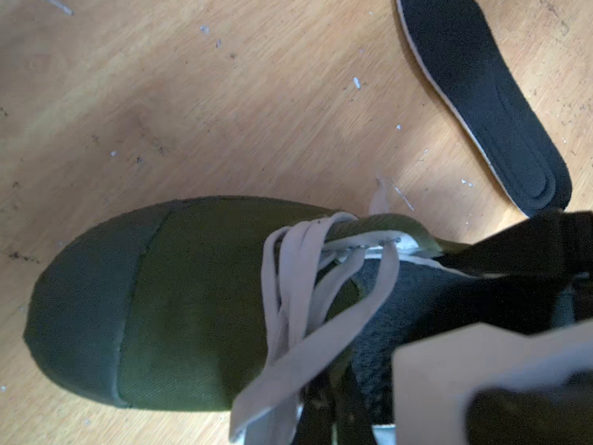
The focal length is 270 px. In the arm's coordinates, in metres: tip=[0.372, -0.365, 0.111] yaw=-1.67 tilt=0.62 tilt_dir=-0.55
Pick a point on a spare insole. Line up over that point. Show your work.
Spare insole: at (475, 87)
Where the gripper would land: (285, 303)
Error right in the picture ≈ 0.160 m
Error up in the picture ≈ 0.163 m
Picture right, in the arm's axes = (cos(yaw), sin(yaw)) = (cos(-1.67), sin(-1.67)) = (-0.099, -0.995)
Picture up, in the arm's axes = (-sin(yaw), cos(yaw)) = (0.995, -0.099)
Move = error right * picture right + error up * picture up = 0.160 * (-0.099, -0.995) + 0.163 * (0.995, -0.099) = (0.146, -0.175) m
New position = tip + move = (0.372, -0.365) + (0.146, -0.175) = (0.518, -0.540) m
Distance to move = sqrt(0.146^2 + (-0.175)^2) = 0.228 m
Lined up to begin with (within 0.02 m)? 0.228 >= 0.02, so no
